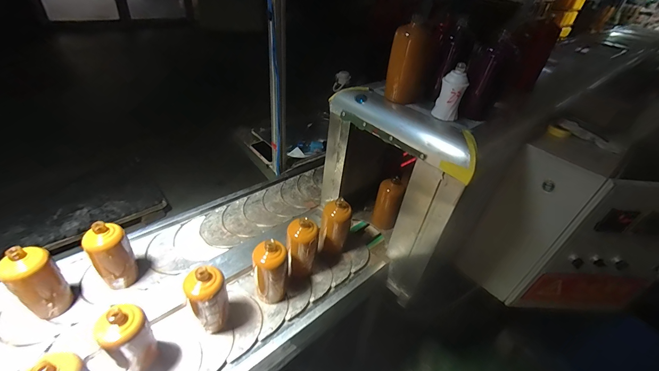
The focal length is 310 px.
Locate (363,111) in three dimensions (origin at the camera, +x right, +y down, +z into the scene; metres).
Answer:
(0.085, -0.187, 0.772)

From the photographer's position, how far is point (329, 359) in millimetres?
1155

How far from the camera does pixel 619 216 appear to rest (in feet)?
2.382

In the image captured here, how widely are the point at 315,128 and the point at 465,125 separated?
3.484 ft

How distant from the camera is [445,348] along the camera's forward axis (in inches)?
54.17

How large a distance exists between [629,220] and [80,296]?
1.320 m

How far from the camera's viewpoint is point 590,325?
121.0 centimetres

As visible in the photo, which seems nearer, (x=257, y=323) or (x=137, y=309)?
(x=137, y=309)

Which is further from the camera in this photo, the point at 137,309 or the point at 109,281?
the point at 109,281

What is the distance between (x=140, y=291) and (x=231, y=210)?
345 millimetres

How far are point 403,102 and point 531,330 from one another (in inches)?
47.05

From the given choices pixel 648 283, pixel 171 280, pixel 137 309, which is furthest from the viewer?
pixel 648 283

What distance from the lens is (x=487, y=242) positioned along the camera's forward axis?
37.08 inches

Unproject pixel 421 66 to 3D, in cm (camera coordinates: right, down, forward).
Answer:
(22.1, -28.5, 73.7)

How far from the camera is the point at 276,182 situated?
1.157 m

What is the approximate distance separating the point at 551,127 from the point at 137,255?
3.848 ft

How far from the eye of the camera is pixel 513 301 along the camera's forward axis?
0.943 meters

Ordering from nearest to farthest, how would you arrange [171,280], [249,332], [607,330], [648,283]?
1. [249,332]
2. [171,280]
3. [648,283]
4. [607,330]

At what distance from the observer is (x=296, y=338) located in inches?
28.67

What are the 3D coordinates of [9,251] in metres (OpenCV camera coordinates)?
(-0.628, 0.129, 0.601)

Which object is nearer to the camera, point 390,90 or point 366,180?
point 390,90

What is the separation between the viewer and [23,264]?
607 millimetres

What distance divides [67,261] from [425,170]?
3.055 ft
